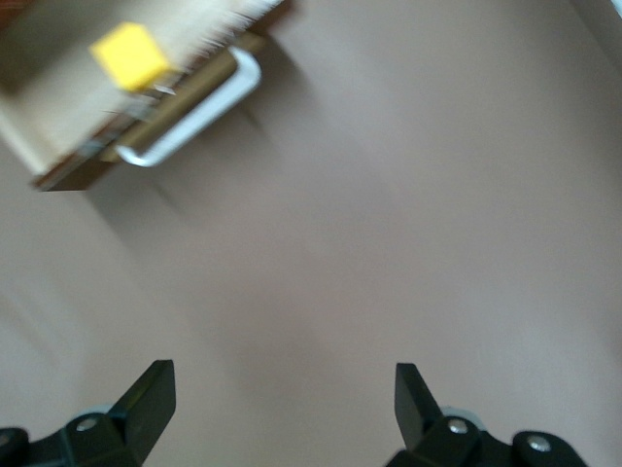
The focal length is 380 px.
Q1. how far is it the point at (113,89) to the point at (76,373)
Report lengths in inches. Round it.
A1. 17in

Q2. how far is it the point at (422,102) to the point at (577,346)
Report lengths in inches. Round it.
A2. 17in

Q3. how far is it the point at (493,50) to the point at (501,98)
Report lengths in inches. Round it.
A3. 3in

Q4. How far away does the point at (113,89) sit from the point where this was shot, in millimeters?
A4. 417mm

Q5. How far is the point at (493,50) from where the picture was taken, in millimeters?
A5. 521mm

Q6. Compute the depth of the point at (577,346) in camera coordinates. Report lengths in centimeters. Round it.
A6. 56cm

